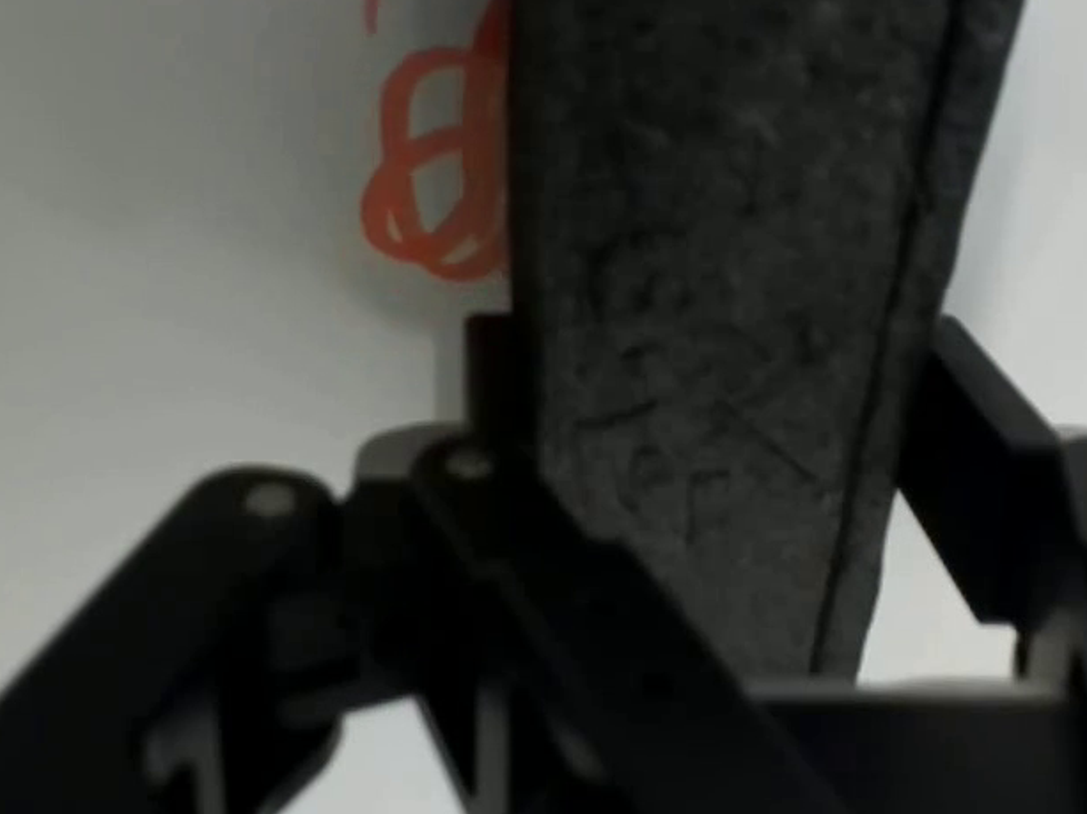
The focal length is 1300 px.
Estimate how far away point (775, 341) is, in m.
0.144
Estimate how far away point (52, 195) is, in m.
0.171
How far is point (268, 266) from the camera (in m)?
0.175
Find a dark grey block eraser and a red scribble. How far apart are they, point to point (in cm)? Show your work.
Dark grey block eraser: at (743, 139), depth ~ 13.4 cm
Red scribble: at (438, 176), depth ~ 16.6 cm
Gap across the image ~ 3.2 cm
Depth gap = 16.6 - 13.4 = 3.2 cm
Straight-line distance = sqrt(gap across the image**2 + depth gap**2) = sqrt(3.2**2 + 3.2**2) = 4.5 cm
